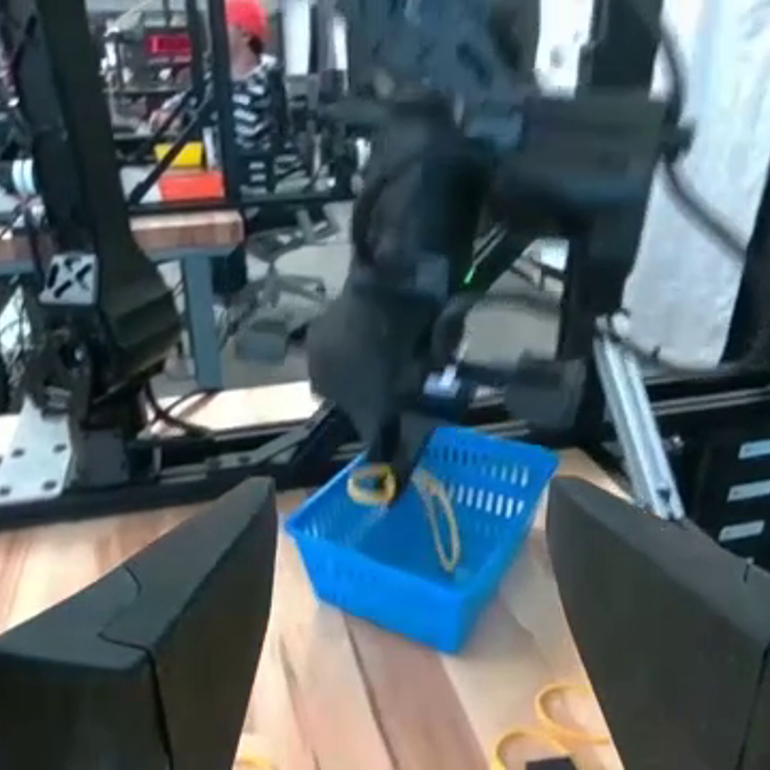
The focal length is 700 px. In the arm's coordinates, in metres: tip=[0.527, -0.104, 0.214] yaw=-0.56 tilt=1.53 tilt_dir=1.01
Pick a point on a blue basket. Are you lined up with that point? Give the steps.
Blue basket: at (364, 563)
Where the gripper would land if lowered vertically: below the image
Error right in the image ≈ -0.013 m
Error up in the image ≈ 0.211 m
Image right, in the arm's axes = (cos(yaw), sin(yaw)) = (cos(-0.56), sin(-0.56)) = (0.847, -0.531)
Image up, in the arm's axes = (-sin(yaw), cos(yaw)) = (0.531, 0.847)
Move = error right × image right + error up × image up = -0.013 × (0.847, -0.531) + 0.211 × (0.531, 0.847) = (0.101, 0.186) m
New position = tip + move = (0.527, -0.104) + (0.101, 0.186) = (0.628, 0.082) m
Length of the move = √(0.101² + 0.186²) = 0.212 m
Lined up (within 0.02 m)? 0.212 ≥ 0.02, so no
